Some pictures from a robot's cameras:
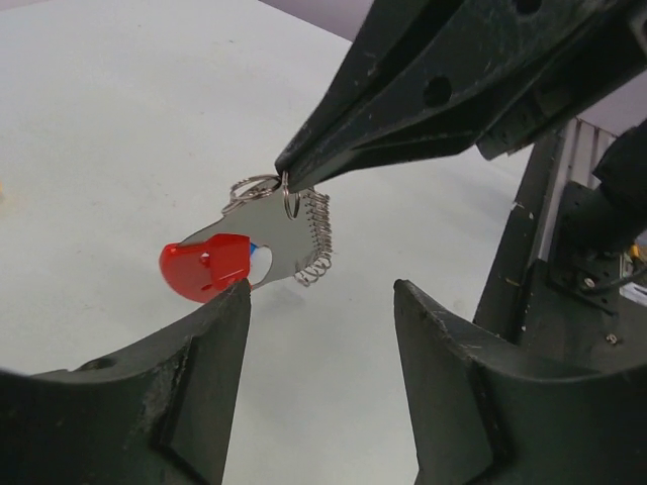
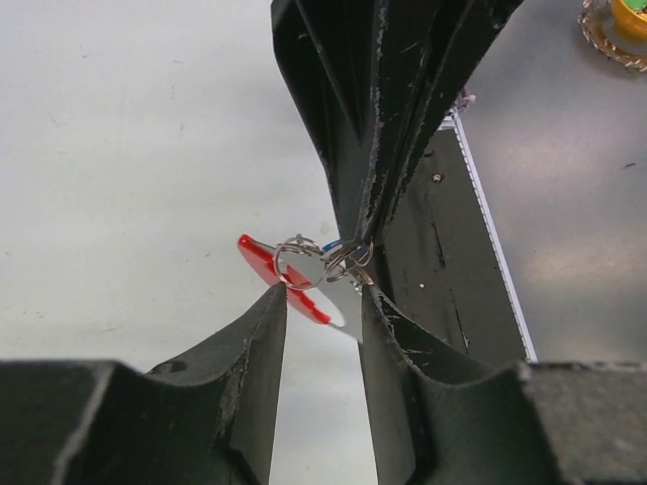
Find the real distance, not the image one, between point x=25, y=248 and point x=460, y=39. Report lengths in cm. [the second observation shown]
43.1 centimeters
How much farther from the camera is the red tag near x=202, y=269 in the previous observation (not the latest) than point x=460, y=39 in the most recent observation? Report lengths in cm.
9.6 centimeters
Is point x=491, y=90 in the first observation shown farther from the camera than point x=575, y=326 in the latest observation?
Nope
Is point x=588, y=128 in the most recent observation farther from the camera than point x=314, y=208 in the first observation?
Yep
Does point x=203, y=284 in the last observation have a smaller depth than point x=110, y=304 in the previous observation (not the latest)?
Nope
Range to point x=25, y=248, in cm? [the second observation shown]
37.8 centimeters
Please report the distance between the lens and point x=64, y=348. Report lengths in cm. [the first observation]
26.2 centimeters
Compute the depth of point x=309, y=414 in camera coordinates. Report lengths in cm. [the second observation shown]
34.1 centimeters
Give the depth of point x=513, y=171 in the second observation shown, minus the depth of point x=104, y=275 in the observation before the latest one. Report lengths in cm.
16.5 centimeters
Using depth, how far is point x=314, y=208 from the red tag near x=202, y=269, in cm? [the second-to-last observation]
6.4 centimeters
